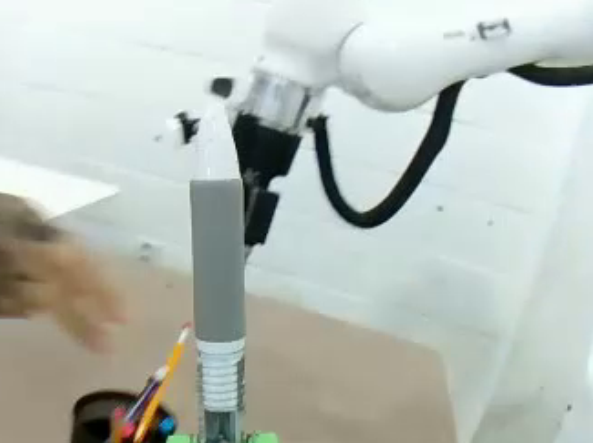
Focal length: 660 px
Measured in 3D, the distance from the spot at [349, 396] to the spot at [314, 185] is 1172mm.
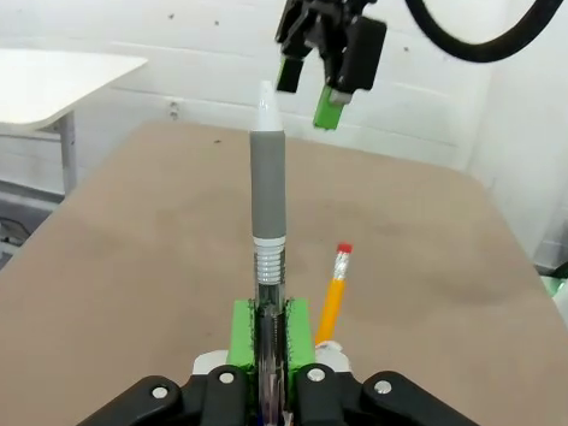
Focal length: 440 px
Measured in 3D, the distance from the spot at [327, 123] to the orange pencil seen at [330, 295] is 193mm.
